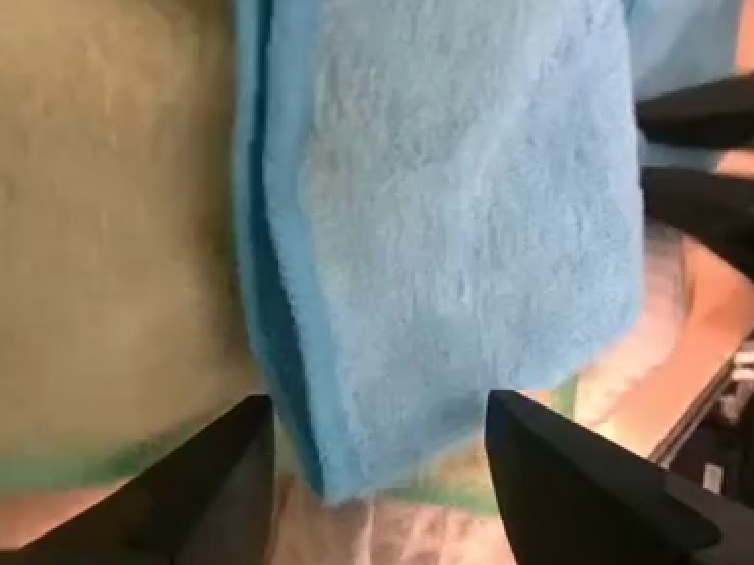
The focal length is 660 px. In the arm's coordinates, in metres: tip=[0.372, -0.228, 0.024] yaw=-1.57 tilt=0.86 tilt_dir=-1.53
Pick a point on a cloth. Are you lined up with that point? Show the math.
Cloth: pixel (440, 192)
Going straight down, the gripper lands at: (362, 416)
Error right in the picture ≈ 0.017 m
Error up in the picture ≈ 0.037 m
Picture right, in the arm's axes = (cos(yaw), sin(yaw)) = (cos(-1.57), sin(-1.57)) = (0.001, -1.000)
Picture up, in the arm's axes = (-sin(yaw), cos(yaw)) = (1.000, 0.001)
Move = error right × picture right + error up × picture up = 0.017 × (0.001, -1.000) + 0.037 × (1.000, 0.001) = (0.037, -0.017) m
New position = tip + move = (0.372, -0.228) + (0.037, -0.017) = (0.409, -0.245) m
Length of the move = √(0.037² + (-0.017)²) = 0.041 m
Lined up (within 0.02 m)? 0.041 ≥ 0.02, so no
